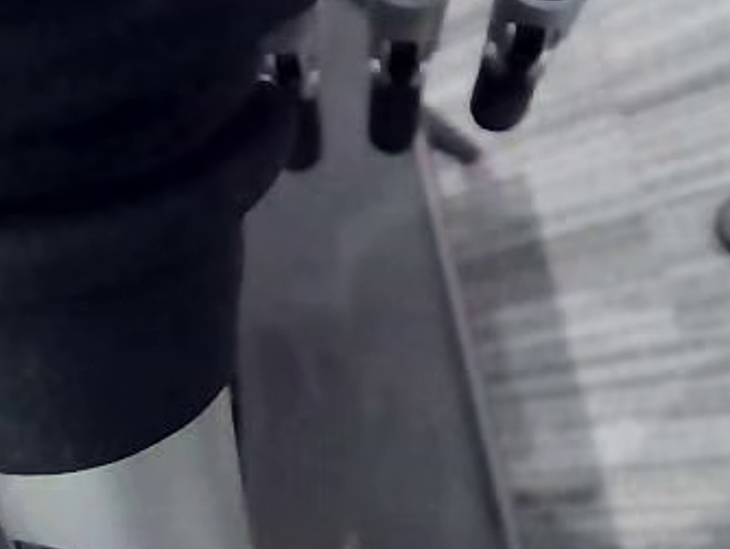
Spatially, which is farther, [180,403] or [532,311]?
[532,311]

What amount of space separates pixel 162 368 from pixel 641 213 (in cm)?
58.9

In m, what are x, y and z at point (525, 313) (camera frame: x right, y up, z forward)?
(0.155, -0.037, 0.652)

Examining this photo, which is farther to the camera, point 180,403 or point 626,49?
point 626,49

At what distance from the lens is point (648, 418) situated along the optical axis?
59.6 cm

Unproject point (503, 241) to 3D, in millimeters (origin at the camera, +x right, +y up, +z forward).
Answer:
(138, 33, 660)

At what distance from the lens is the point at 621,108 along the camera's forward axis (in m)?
0.593

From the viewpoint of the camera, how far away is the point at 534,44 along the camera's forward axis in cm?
14.5

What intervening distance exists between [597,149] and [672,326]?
0.550 ft

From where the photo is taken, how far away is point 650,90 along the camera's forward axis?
58.1 cm

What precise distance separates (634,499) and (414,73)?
1.810 feet

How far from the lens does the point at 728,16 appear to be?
54.7 cm

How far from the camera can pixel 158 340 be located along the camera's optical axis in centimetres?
6.5

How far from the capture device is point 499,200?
26.00 inches

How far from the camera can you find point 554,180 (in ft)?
2.066
